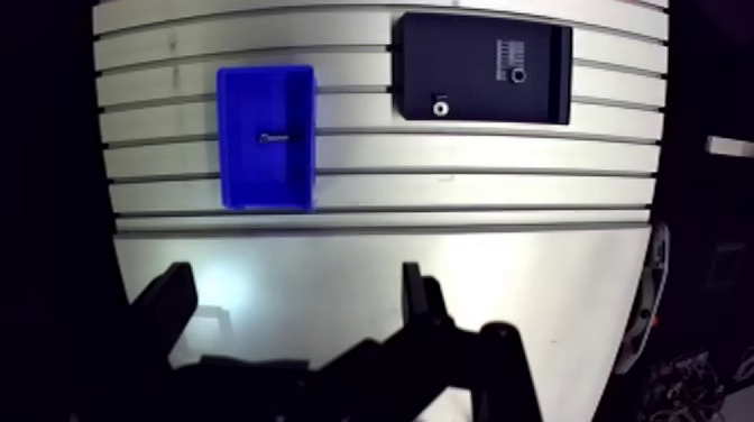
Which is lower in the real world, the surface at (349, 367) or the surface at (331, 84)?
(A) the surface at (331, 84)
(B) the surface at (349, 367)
(A) the surface at (331, 84)
